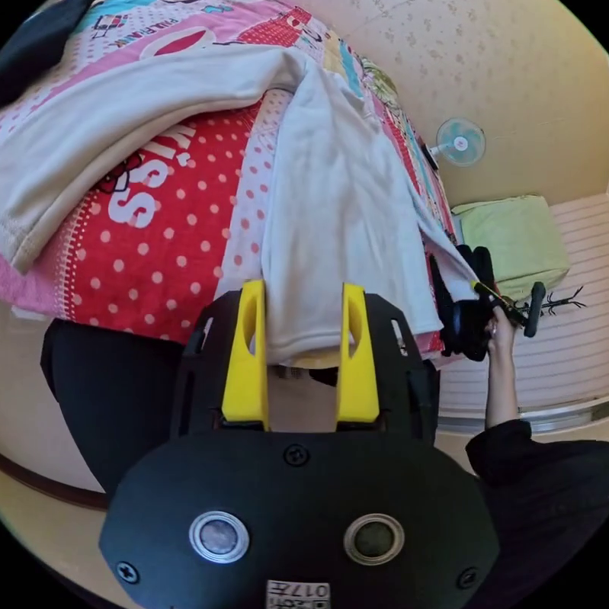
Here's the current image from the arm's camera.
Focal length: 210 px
pixel [197, 293] camera range (inches) = 7.2
pixel [186, 270] camera distance (inches) = 6.8
pixel [173, 331] distance from pixel [166, 171] (inches) = 6.0
pixel [196, 257] camera range (inches) = 7.0
lens-to-pixel [168, 382] distance (inches) = 7.2
